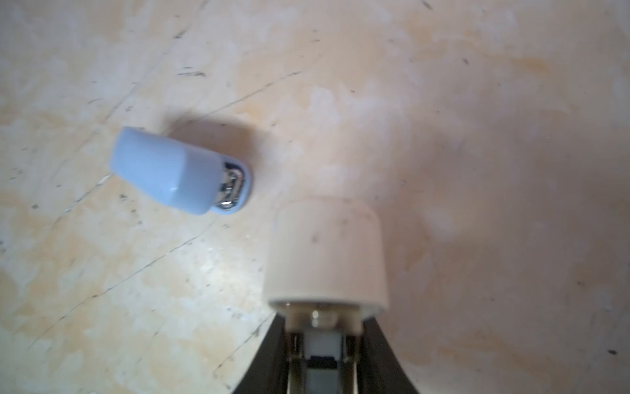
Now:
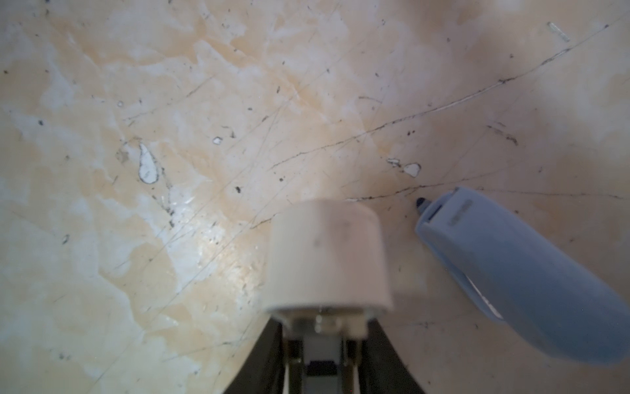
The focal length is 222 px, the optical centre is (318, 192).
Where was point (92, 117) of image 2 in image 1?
out of view
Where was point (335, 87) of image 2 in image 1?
[70, 105]
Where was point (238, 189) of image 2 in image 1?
[34, 206]
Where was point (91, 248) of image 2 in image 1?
out of view
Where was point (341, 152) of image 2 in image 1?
[89, 147]
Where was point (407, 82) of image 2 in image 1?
[114, 75]
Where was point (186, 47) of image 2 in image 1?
out of view
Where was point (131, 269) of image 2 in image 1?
out of view
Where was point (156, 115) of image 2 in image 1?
out of view
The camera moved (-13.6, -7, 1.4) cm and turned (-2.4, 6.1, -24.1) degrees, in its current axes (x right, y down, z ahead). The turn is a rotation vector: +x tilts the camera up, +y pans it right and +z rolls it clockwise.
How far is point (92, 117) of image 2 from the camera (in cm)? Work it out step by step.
Match in image 1: out of view, so can't triangulate
Depth ≈ 9.8 cm
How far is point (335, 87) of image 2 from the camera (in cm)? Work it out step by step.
Match in image 1: (70, 105)
Lens distortion: small, but non-square pixels can throw off triangulation
Depth ≈ 10.0 cm
